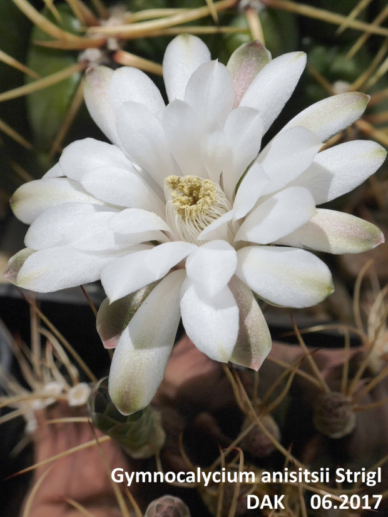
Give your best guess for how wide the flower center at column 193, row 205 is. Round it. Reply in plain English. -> 0.01 metres wide.
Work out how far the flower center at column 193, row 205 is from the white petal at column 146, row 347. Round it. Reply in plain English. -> 0.02 metres
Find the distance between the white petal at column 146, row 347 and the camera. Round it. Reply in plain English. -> It's about 0.10 metres away.
